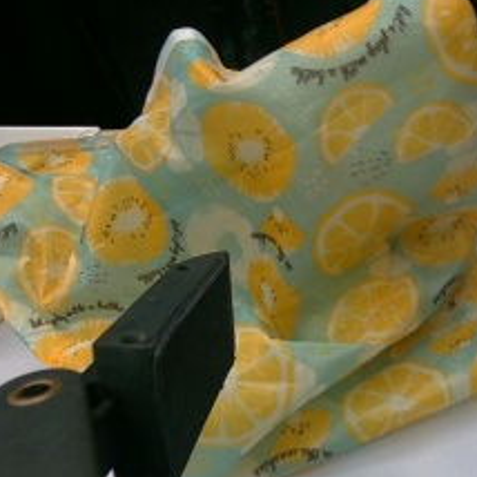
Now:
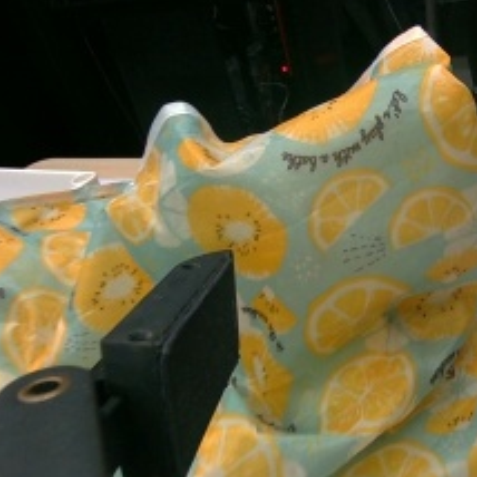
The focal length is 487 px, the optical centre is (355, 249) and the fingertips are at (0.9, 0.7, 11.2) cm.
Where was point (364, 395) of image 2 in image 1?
[370, 314]
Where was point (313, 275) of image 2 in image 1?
[321, 189]
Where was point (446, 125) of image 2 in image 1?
[449, 39]
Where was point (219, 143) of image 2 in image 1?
[225, 69]
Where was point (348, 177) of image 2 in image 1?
[355, 91]
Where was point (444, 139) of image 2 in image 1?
[446, 53]
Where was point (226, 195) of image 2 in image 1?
[237, 111]
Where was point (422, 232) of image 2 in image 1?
[425, 147]
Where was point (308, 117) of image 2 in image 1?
[315, 34]
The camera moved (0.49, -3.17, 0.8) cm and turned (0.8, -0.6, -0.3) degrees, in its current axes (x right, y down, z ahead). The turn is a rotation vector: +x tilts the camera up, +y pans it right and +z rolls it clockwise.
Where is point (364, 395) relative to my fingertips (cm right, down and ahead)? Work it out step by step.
In image 1: (370, 314)
Lens distortion: small
Corrected for the turn = (370, 314) rotated by (-0.8, 0.6, 0.3) degrees = (375, 321)
Shift in y = 321 − 395 = -74 px
Pixels from centre = 321 − 249 = 72 px
Depth = (focal length × move down − pixels from centre × move ahead) / shift = (487 × (-3.17) − 72 × 0.8) / (-74) = (-1543.79 − 57.6) / (-74) = -1601.39 / (-74) = 21.6 cm
Right of the camera = (x − centre x) × depth / focal length = (364 − 355) × 21.6 / 487 = 0.4 cm
Down from the camera = (y − centre y) × depth / focal length = (395 − 249) × 21.6 / 487 = 6.5 cm
Offset = (right, down, depth) − fingertips = (0.4, 6.5, 21.6) − (0.9, 0.7, 11.2) = (-0.5, 5.8, 10.4) cm
Is that point where the fingertips would close? no
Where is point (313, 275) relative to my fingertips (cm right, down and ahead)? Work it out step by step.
In image 1: (321, 189)
Lens distortion: small
Corrected for the turn = (321, 189) rotated by (-0.8, 0.6, 0.3) degrees = (326, 196)
Shift in y = 196 − 275 = -79 px
Pixels from centre = 196 − 249 = -53 px
Depth = (focal length × move down − pixels from centre × move ahead) / shift = (487 × (-3.17) − (-53) × 0.8) / (-79) = (-1543.79 − (-42.4)) / (-79) = -1501.39 / (-79) = 19.0 cm
Right of the camera = (x − centre x) × depth / focal length = (313 − 355) × 19.0 / 487 = -1.6 cm
Down from the camera = (y − centre y) × depth / focal length = (275 − 249) × 19.0 / 487 = 1.0 cm
Offset = (right, down, depth) − fingertips = (-1.6, 1.0, 19.0) − (0.9, 0.7, 11.2) = (-2.5, 0.3, 7.8) cm
Is that point where the fingertips would close? no
